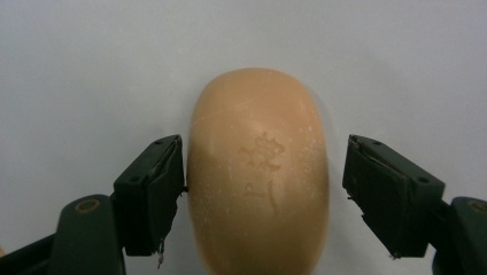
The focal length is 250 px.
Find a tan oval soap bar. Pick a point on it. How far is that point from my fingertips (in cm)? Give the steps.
Where the fingertips would meet: pixel (262, 151), depth ≈ 11.2 cm
Tan oval soap bar: pixel (257, 170), depth ≈ 7.8 cm
Ahead = object depth − fingertip depth = 7.8 − 11.2 = -3.4 cm
Right of the fingertips ≈ -0.4 cm
Down from the fingertips ≈ 0.4 cm
Total distance = √(ahead² + right² + down²) = √((-3.4)² + (-0.4)² + 0.4²) = 3.4 cm
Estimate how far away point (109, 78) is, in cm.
12.4
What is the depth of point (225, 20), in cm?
13.0
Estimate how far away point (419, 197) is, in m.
0.07
